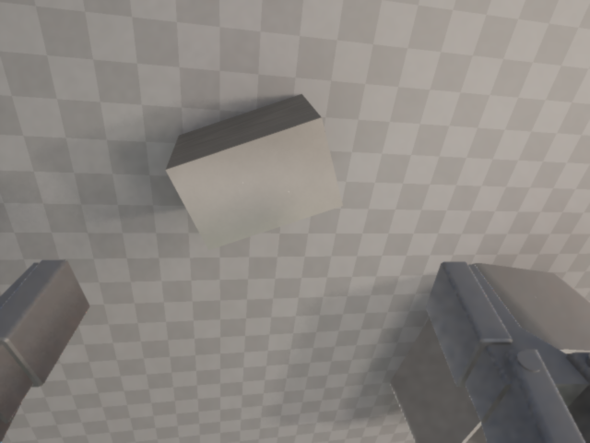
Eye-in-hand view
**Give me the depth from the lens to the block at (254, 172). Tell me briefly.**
About 0.15 metres.

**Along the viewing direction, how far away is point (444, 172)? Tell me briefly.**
Roughly 0.22 metres.

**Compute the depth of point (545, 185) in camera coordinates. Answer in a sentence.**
I'd say 0.23 metres.

